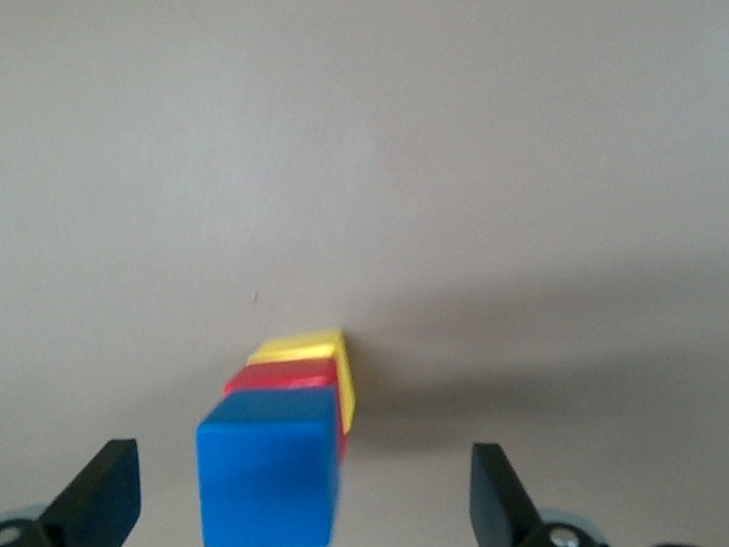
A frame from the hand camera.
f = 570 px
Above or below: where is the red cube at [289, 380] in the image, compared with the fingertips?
above
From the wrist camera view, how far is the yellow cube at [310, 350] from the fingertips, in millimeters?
about 150 mm
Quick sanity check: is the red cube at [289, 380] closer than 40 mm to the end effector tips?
no
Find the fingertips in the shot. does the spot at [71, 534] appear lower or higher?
lower
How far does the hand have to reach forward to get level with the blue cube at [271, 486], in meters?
about 0.037 m
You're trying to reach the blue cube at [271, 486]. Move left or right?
left
